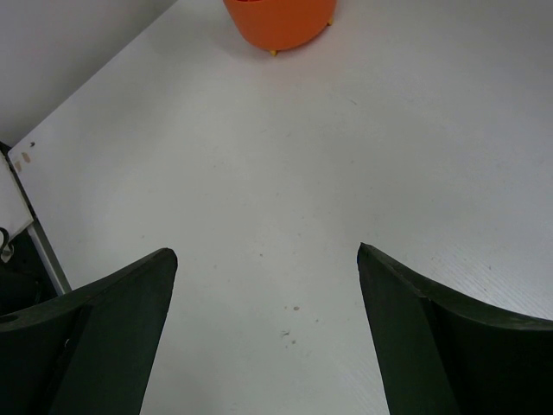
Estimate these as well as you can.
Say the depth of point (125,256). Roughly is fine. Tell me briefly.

Depth: 432 mm.

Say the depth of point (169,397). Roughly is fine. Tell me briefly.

That's 354 mm.

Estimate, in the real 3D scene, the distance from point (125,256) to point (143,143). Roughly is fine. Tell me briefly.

It's about 167 mm.

